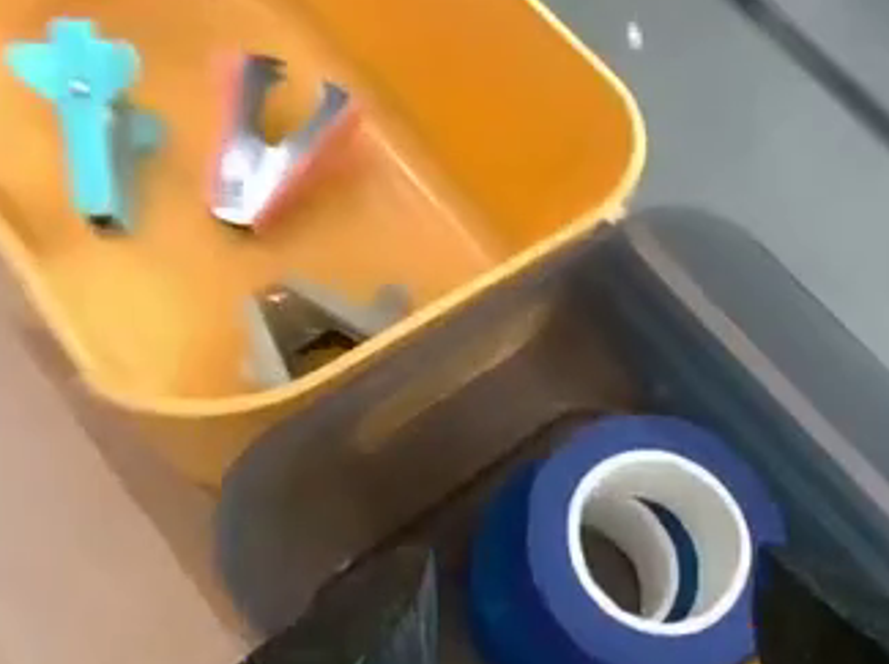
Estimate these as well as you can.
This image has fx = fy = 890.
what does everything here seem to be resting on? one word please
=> table
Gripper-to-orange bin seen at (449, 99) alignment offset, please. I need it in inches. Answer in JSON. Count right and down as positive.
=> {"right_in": -1.4, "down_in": -2.1}
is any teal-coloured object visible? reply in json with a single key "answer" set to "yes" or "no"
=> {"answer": "yes"}
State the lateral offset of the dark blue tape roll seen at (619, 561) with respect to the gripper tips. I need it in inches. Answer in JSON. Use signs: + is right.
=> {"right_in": 0.6}
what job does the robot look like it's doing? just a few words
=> sorting supplies into bins
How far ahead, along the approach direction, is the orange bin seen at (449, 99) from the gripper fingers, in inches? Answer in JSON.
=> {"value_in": 7.6}
